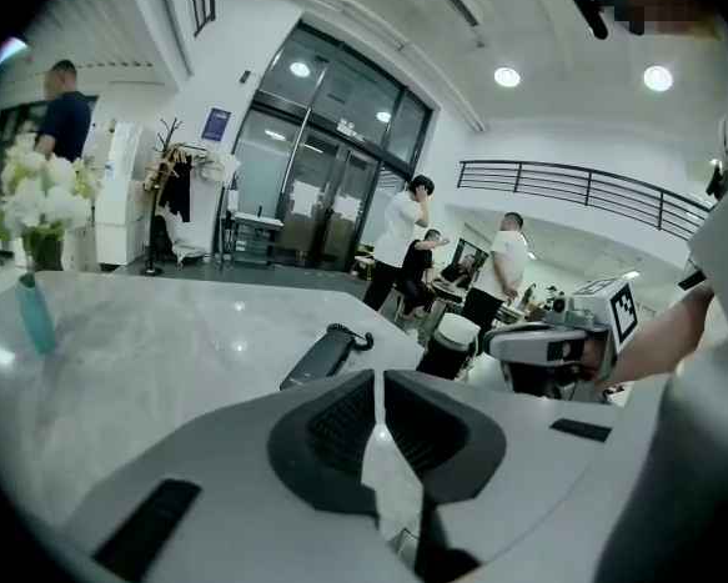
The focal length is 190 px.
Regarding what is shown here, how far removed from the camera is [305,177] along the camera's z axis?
2837mm

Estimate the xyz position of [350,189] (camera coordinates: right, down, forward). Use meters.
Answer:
(-0.280, -1.948, 3.298)

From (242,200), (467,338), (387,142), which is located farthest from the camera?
(387,142)

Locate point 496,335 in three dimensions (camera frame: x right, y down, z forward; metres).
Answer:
(0.147, 0.051, 0.181)

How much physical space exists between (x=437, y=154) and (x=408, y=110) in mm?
1237

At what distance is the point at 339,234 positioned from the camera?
139.03 inches

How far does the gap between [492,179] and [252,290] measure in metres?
5.16

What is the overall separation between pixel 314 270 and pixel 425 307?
6.910 feet

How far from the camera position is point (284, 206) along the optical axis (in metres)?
2.85

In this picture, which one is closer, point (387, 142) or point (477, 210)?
point (387, 142)

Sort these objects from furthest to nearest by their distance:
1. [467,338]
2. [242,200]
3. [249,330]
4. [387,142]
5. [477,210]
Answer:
1. [477,210]
2. [387,142]
3. [242,200]
4. [249,330]
5. [467,338]

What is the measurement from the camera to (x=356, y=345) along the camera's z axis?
17.37 inches

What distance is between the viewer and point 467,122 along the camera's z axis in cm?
346.4

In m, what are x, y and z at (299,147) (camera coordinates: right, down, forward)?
(-1.105, -2.345, 2.554)

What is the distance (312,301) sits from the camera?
622 millimetres

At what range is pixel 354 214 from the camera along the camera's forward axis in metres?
3.53

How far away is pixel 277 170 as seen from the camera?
8.455 feet

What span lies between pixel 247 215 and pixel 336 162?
178.8cm

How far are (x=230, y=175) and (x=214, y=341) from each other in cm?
269.1

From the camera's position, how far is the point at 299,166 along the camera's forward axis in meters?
2.71

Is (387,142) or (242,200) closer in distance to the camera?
(242,200)

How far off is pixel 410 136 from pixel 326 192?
2495 millimetres

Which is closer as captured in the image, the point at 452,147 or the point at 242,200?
the point at 242,200
